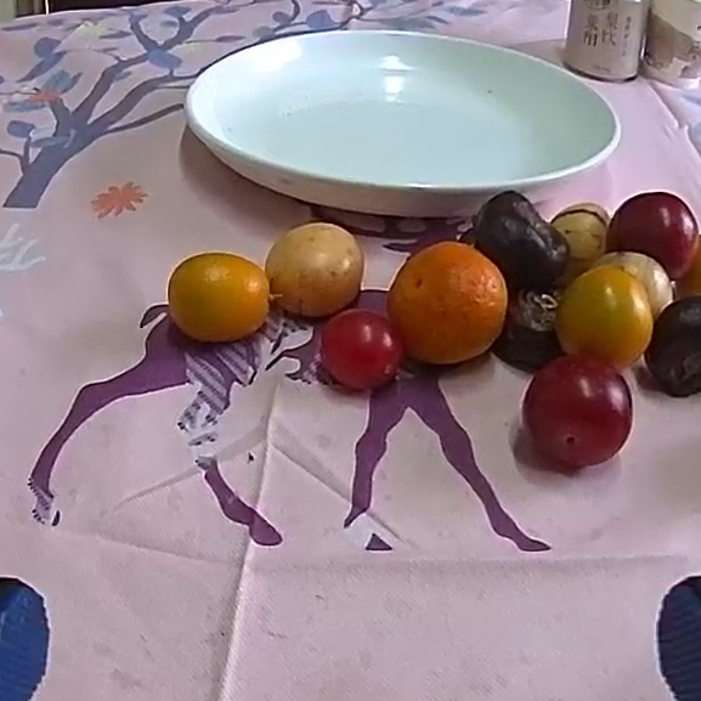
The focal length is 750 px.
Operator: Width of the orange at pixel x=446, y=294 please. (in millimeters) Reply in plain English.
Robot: Something like 44 millimetres.
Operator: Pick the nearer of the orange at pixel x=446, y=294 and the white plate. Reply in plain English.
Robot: That would be the orange.
